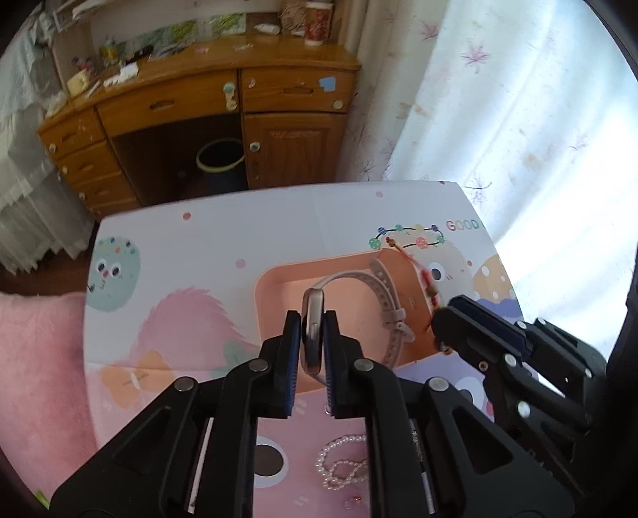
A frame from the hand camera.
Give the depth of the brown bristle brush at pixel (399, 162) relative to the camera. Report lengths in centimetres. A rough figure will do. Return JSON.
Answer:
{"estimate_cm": null}
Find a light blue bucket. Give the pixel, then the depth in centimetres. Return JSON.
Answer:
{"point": null, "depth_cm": null}
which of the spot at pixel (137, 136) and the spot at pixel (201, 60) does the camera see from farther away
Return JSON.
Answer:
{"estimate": "spot at pixel (137, 136)"}
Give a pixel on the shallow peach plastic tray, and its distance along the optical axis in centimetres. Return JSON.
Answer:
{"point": [271, 279], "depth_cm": 26}
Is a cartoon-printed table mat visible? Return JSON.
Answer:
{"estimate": true}
